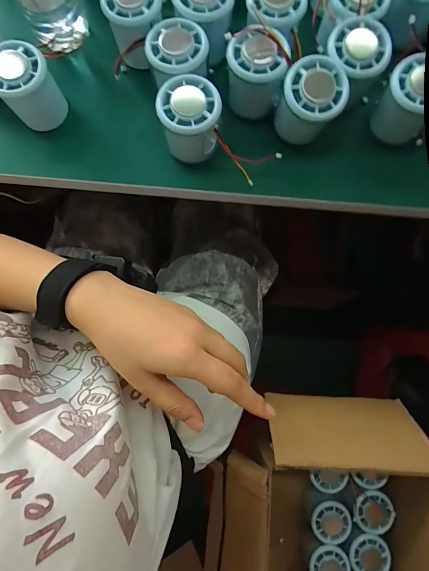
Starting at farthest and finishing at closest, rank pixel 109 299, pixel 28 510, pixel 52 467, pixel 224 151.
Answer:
1. pixel 224 151
2. pixel 109 299
3. pixel 52 467
4. pixel 28 510

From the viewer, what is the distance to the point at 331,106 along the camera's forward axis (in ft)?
0.894

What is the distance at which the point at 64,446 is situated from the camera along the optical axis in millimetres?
182

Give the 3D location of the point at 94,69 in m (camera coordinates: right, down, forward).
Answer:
(-0.134, -0.241, 0.345)

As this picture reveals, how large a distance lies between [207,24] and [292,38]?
87 millimetres

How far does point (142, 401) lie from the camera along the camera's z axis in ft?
0.937

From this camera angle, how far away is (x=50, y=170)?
324 mm

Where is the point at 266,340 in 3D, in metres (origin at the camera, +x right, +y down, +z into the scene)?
(0.181, 0.193, 1.072)

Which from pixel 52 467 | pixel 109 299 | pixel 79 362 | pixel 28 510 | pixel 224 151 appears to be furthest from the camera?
pixel 224 151

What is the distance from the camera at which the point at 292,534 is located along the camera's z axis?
19.06 inches

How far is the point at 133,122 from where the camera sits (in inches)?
13.48

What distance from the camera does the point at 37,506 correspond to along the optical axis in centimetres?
15.0

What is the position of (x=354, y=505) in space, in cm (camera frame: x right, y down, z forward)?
(20.2, 32.0, 44.8)

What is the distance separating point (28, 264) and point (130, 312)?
0.110m

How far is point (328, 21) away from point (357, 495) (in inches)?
23.45

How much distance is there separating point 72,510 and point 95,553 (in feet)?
0.080

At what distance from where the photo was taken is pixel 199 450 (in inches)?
13.95

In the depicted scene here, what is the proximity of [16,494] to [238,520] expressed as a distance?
30.7 cm

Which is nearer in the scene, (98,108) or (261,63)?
(261,63)

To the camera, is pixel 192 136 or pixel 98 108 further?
pixel 98 108

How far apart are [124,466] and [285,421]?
0.837 feet

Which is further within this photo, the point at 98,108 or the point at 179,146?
the point at 98,108

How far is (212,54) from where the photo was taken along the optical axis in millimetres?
325
